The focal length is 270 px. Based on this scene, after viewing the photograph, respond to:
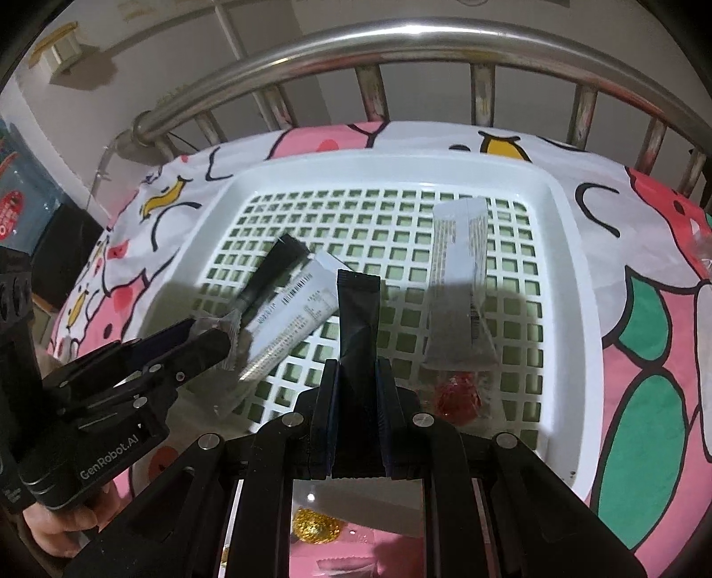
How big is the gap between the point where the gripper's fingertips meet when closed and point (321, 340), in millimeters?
42

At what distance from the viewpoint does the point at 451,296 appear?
14.0 cm

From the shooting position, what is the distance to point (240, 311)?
0.555ft

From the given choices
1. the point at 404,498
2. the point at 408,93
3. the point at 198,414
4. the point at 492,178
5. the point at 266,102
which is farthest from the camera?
the point at 266,102

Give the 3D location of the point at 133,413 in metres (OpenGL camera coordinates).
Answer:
(-0.082, -0.043, -0.070)

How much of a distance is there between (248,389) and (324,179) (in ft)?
0.62

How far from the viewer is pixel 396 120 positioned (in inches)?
11.85

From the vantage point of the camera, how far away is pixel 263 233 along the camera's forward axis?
22.7 centimetres

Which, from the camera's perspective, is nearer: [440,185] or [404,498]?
[404,498]

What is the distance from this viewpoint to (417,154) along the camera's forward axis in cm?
20.0

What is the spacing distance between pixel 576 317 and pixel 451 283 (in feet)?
0.26

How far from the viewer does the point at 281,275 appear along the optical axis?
0.599 ft

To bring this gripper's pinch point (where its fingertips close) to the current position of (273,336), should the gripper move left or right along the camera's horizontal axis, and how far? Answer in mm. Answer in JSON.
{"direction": "left", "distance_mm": 50}

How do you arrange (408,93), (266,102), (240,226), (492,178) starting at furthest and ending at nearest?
1. (266,102)
2. (408,93)
3. (240,226)
4. (492,178)

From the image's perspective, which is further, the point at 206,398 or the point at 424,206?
the point at 424,206

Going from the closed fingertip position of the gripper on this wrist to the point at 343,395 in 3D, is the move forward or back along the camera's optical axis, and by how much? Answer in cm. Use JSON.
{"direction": "back", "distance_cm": 2.3}

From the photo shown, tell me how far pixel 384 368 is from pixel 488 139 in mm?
287

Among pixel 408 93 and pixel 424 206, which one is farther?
pixel 408 93

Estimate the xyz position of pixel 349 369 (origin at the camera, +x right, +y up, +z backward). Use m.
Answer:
(-0.002, -0.031, -0.114)

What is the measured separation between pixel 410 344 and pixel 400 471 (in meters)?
0.09

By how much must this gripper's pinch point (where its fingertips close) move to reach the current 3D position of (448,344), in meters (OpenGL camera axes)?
(0.047, 0.013, -0.003)

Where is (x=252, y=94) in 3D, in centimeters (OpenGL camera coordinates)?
(-14.3, 28.8, -29.1)

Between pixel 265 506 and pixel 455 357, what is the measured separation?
110 millimetres

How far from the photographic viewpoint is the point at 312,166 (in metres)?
0.23

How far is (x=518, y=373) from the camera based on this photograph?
12.7 centimetres

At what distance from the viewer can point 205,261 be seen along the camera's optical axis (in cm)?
22.6

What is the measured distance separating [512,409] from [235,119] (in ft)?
1.58
